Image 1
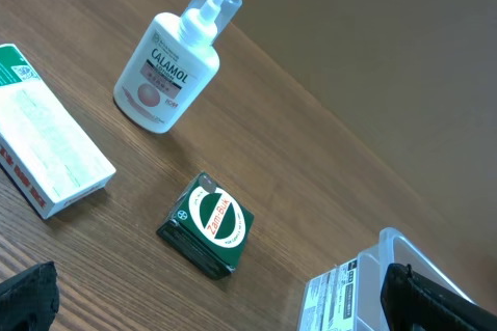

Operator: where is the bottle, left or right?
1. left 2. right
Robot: 1. left
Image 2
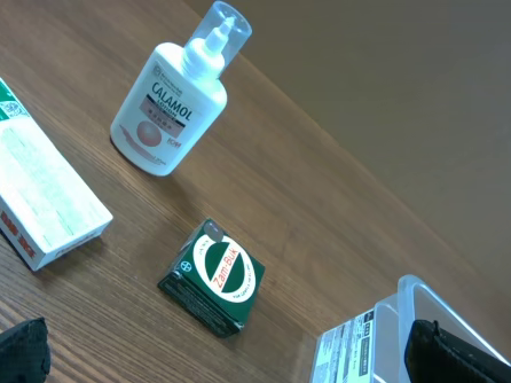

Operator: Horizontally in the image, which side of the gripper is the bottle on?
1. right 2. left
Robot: 2. left
